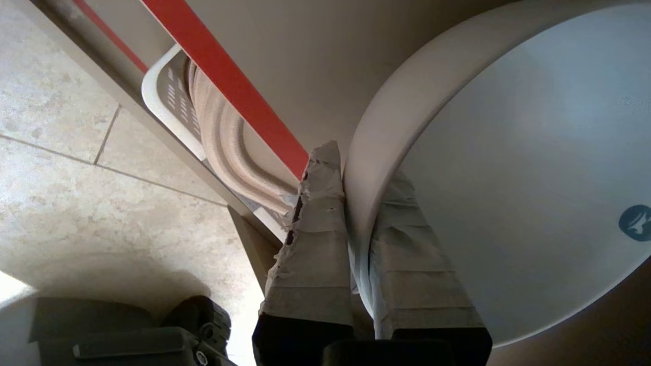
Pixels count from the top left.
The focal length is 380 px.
* **camera depth of the spot at (231, 118) (inches):** 8.9
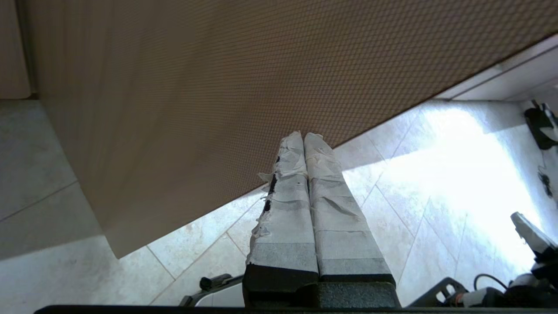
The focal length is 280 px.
* **camera depth of the spot at (455, 138) (inches):** 86.0
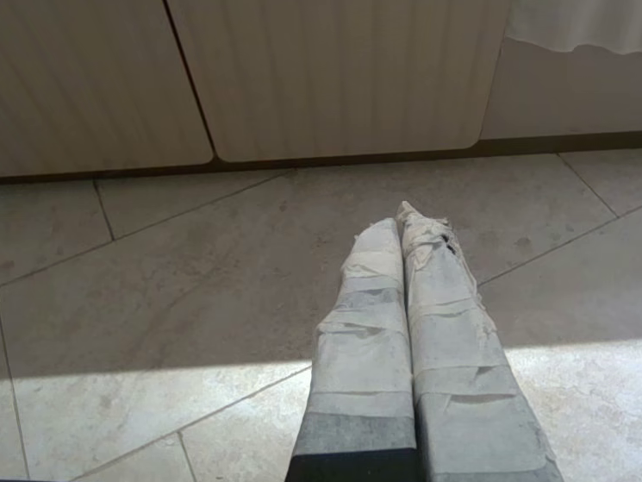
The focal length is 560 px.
* **camera depth of the spot at (160, 77) (inches):** 30.4
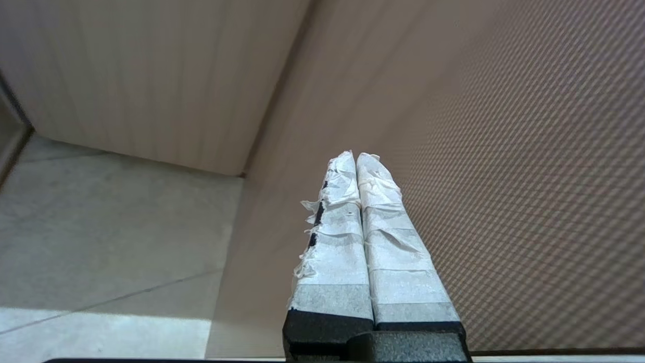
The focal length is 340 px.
* **camera depth of the spot at (38, 300) (inches):** 24.4
